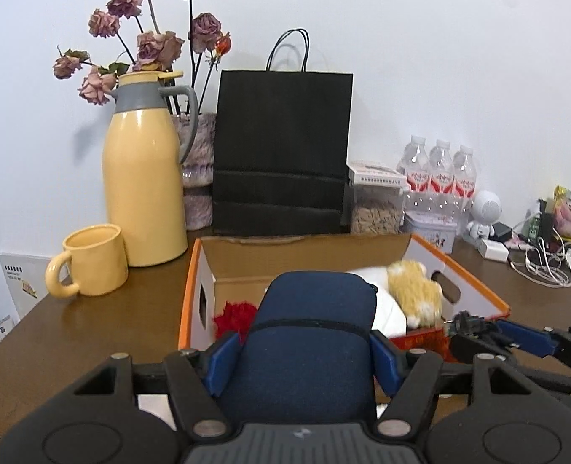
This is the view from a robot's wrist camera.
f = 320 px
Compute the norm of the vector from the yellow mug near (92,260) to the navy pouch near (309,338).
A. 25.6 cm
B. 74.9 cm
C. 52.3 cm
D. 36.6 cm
D.
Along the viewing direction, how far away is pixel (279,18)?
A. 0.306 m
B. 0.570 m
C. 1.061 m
B.
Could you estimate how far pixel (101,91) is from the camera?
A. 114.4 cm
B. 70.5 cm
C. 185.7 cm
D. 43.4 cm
D.
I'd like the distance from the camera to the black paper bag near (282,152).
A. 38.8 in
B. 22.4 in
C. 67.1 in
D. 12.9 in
B.
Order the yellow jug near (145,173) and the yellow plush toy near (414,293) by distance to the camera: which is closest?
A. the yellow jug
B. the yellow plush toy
B.
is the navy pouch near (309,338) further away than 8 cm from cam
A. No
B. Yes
B.
